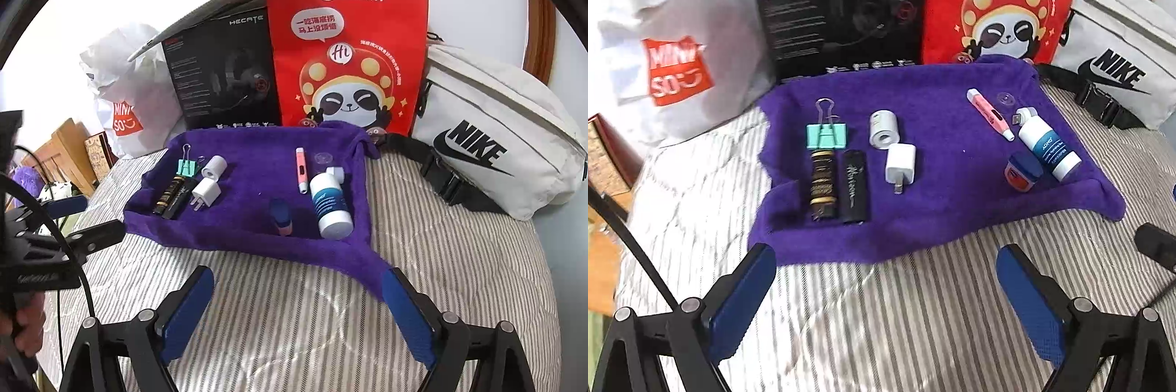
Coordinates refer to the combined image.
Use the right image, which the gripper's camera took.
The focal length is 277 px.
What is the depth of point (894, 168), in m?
0.252
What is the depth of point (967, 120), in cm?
32.4
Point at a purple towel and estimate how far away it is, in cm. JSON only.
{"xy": [936, 197], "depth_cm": 26.1}
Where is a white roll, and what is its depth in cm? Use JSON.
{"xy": [884, 128], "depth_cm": 27.8}
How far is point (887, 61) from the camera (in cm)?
37.1
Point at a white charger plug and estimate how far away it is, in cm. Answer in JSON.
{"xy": [900, 165], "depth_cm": 25.1}
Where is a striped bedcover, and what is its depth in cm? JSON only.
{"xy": [892, 351], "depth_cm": 18.2}
